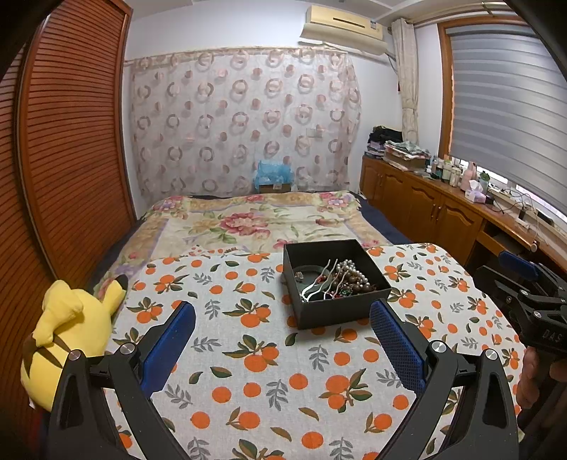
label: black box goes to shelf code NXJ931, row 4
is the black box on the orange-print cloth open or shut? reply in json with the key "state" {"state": "open"}
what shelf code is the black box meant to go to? shelf code NXJ931
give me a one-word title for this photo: bedroom
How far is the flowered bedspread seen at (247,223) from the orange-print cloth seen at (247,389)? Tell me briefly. About 1.01 m apart.
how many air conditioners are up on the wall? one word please one
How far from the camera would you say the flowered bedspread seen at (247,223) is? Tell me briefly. Depth: 1.16 m.
